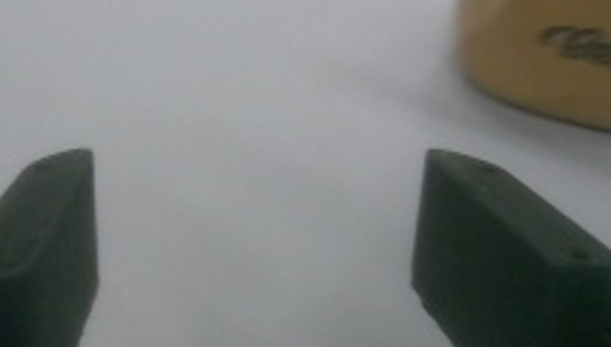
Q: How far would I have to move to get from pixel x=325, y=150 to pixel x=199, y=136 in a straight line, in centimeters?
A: Somewhere around 4.1 cm.
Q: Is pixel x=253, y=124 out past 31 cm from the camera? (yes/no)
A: no
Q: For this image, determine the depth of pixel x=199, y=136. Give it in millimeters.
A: 202 mm or so.
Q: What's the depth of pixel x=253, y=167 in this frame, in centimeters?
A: Estimated at 19.5 cm.
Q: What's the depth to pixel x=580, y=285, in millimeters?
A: It's roughly 75 mm from the lens.
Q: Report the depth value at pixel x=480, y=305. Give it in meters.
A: It's about 0.089 m away.
